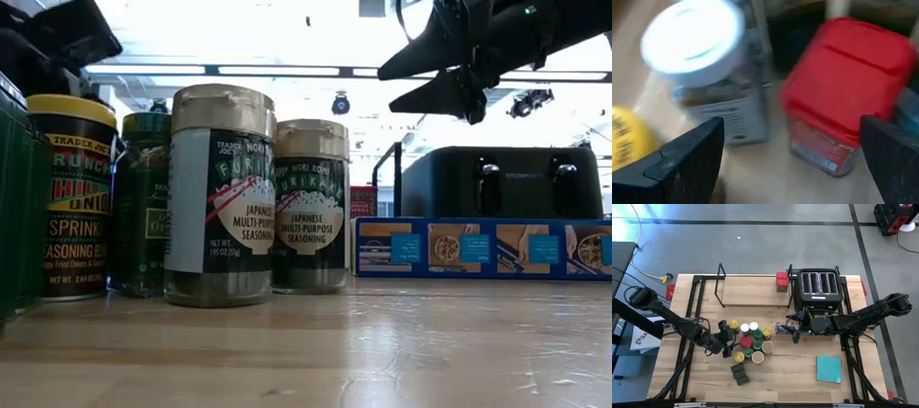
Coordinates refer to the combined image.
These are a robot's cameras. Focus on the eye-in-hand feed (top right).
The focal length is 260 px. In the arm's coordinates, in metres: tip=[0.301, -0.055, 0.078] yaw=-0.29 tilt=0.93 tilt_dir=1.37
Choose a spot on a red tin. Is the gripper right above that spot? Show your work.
Red tin: pixel (848, 88)
Going straight down, the gripper lands at: (795, 178)
Gap right in the picture ≈ 0.030 m
Gap up in the picture ≈ 0.024 m
Picture right, in the arm's axes = (cos(yaw), sin(yaw)) = (cos(-0.29), sin(-0.29)) = (0.958, -0.286)
Picture up, in the arm's axes = (-sin(yaw), cos(yaw)) = (0.286, 0.958)
Move = gap right × picture right + gap up × picture up = 0.030 × (0.958, -0.286) + 0.024 × (0.286, 0.958) = (0.036, 0.014) m
Goal = tip + move = (0.301, -0.055) + (0.036, 0.014) = (0.337, -0.041) m
Distance to move = √(0.036² + 0.014²) = 0.039 m
Lined up (within 0.02 m)? 0.039 ≥ 0.02, so no
